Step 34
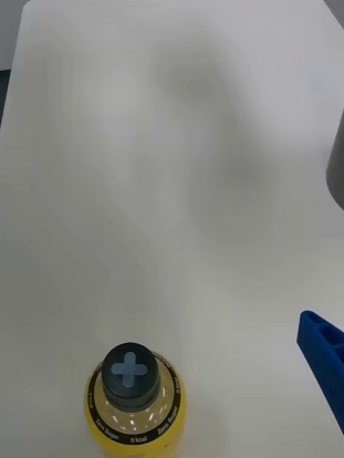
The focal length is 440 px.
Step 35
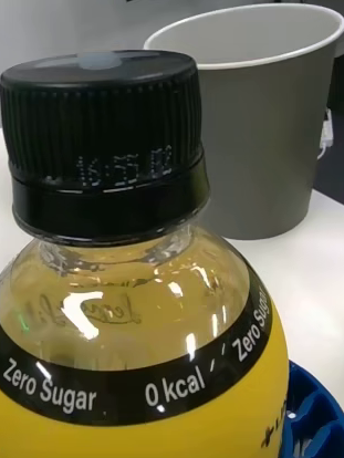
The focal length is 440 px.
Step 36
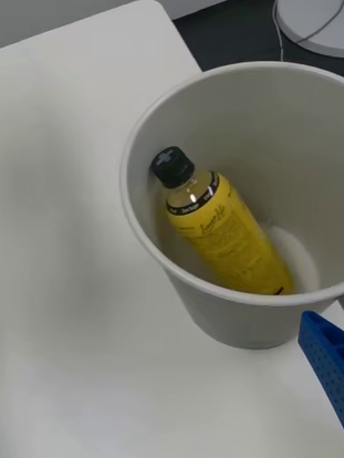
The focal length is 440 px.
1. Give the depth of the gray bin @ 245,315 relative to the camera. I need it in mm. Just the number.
305
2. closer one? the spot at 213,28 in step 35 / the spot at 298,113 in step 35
spot at 298,113 in step 35
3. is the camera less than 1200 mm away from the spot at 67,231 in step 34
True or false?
true
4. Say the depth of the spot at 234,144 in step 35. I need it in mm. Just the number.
445
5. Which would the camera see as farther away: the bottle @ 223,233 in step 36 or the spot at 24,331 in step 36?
spot at 24,331 in step 36
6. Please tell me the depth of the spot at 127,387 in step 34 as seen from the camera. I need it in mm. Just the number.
221
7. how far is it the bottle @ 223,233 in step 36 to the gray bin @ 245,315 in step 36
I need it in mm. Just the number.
99
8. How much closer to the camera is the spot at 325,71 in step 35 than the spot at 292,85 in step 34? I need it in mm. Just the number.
288
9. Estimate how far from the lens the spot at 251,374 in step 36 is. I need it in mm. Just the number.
469
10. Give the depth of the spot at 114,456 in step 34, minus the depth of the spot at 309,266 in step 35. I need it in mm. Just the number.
-241
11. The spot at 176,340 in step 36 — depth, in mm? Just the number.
493
